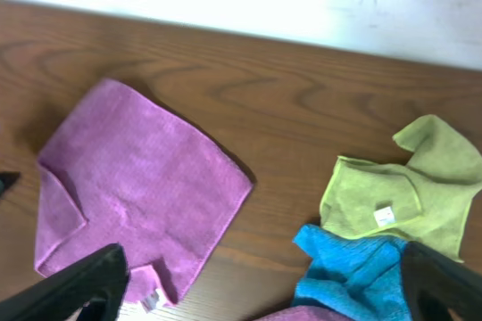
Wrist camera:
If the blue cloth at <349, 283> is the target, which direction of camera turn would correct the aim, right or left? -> right
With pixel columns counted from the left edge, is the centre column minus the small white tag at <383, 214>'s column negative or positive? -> negative
